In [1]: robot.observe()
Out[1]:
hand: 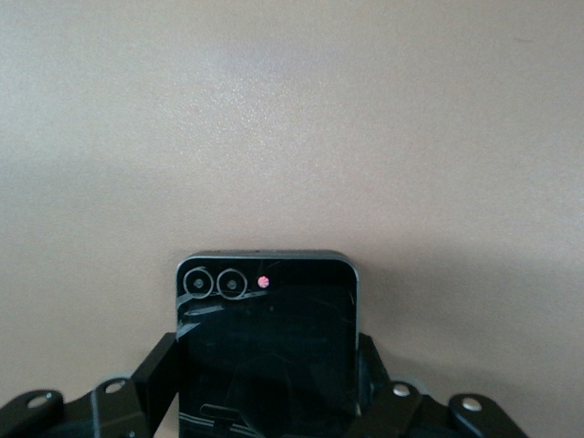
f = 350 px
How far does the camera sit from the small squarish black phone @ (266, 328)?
~14 cm.
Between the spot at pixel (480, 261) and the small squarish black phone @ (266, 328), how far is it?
~9 cm.
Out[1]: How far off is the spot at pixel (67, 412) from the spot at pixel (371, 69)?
~16 cm.
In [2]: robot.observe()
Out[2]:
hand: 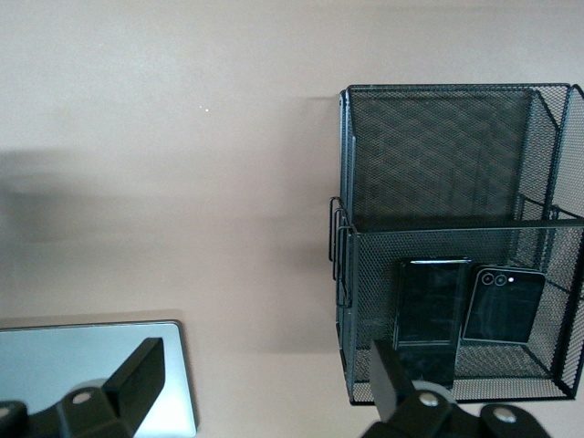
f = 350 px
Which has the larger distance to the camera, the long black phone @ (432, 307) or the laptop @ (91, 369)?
The laptop.
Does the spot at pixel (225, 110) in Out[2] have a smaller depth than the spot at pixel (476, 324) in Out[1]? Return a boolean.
False
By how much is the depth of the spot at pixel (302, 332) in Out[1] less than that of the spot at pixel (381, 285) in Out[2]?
23 cm.
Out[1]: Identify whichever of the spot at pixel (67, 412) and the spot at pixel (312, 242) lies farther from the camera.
The spot at pixel (312, 242).
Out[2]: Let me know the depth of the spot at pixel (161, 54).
~43 cm.
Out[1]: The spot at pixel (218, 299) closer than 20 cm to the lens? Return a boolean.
True
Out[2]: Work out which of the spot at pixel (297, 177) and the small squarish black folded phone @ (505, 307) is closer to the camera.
The small squarish black folded phone @ (505, 307).
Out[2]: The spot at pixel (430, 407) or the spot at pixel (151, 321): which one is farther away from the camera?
The spot at pixel (151, 321).
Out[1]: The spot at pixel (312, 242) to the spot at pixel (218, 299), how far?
~5 cm.
